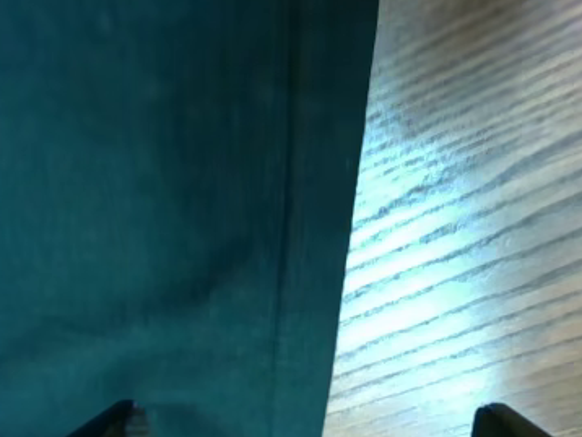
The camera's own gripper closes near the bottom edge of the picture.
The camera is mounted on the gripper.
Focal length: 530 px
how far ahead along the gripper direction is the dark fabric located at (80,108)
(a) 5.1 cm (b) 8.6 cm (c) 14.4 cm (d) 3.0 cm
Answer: a
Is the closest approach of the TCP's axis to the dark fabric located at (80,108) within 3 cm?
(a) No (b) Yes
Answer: a
